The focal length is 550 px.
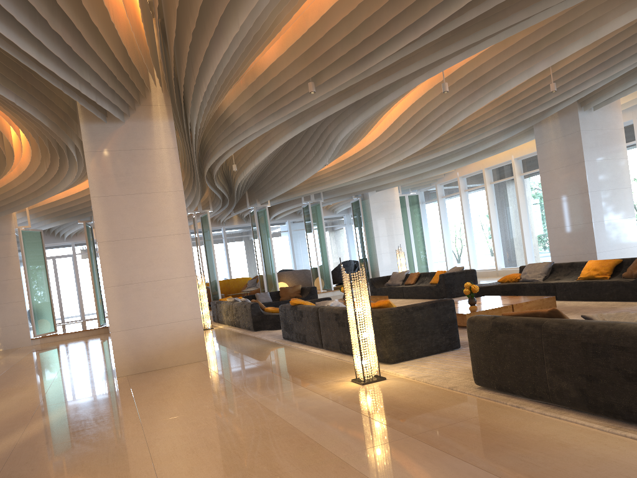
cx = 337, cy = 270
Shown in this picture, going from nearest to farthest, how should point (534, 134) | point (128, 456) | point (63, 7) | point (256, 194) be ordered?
point (128, 456) → point (63, 7) → point (534, 134) → point (256, 194)

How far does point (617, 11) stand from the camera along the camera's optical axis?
6555 mm

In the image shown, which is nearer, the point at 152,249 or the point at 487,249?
the point at 152,249

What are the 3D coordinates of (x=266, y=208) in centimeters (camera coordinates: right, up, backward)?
(-242, 213, -1876)

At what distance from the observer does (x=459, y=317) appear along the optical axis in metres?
7.60

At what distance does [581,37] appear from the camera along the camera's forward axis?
279 inches

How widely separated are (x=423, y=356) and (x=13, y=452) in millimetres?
3860

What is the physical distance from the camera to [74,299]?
2300 cm

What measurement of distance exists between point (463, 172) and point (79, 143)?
12740 millimetres

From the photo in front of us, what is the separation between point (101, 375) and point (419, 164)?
37.1ft

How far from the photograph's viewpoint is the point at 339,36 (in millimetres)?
6518

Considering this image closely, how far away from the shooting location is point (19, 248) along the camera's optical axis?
16.3 metres

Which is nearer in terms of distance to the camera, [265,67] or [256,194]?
[265,67]

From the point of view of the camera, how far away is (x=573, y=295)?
29.1ft

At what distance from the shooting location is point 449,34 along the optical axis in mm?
6647

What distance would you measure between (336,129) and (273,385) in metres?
6.34

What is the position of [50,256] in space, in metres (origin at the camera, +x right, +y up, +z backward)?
(-11.78, 0.58, -22.66)

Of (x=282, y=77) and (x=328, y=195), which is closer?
(x=282, y=77)

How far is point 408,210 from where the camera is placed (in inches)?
832

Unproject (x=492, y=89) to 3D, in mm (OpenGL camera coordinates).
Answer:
(2522, 2945, -8954)

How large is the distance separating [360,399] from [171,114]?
17.9 feet

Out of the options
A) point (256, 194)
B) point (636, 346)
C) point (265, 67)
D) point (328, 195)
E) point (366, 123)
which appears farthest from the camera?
point (328, 195)

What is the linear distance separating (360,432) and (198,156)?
913 cm
